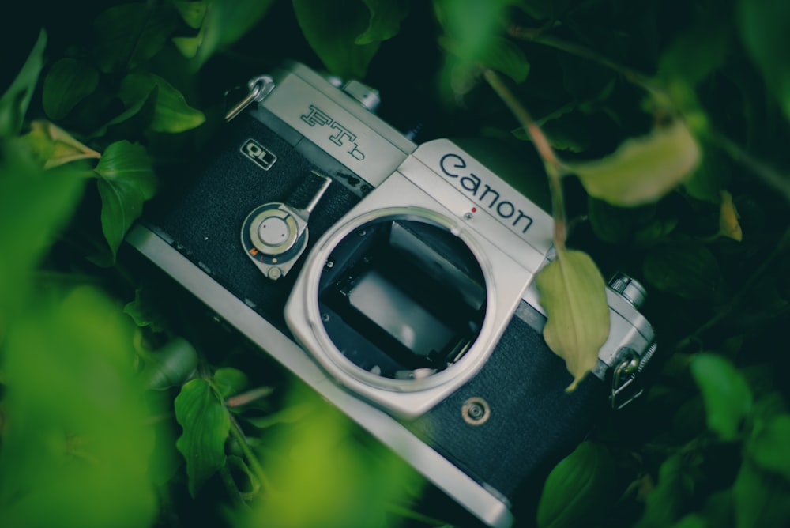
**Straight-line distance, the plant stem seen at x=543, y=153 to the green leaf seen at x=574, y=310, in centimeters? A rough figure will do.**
Approximately 5 centimeters.

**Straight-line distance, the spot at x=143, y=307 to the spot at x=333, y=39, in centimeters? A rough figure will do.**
Approximately 12 centimeters.

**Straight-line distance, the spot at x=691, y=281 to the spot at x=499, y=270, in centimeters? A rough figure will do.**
Approximately 7 centimeters.

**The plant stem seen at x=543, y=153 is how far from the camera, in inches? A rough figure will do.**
Maybe 8 inches.

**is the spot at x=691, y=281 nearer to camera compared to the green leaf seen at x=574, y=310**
no

